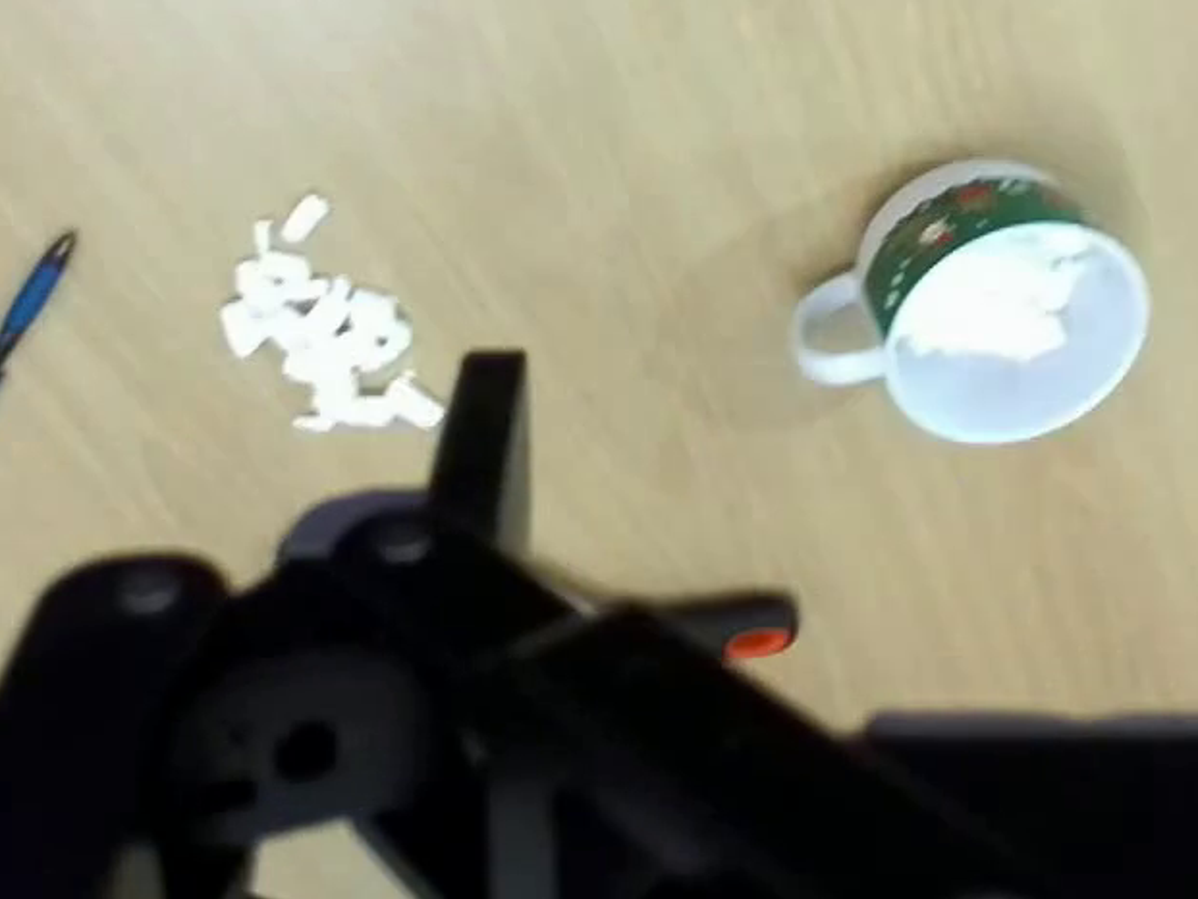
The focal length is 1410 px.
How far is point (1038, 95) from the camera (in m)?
0.666
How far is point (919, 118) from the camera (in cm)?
66.4
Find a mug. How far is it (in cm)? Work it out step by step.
Location: (1002, 292)
Endpoints: (868, 226), (1086, 411)
Span in the image = √((1086 - 868)² + (411 - 226)²) = 286 px
Real span ≈ 13.0 cm
Depth = focal length × real span / span in the image = 1410 × 13.0 / 286 = 64.1 cm
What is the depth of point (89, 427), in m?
0.683
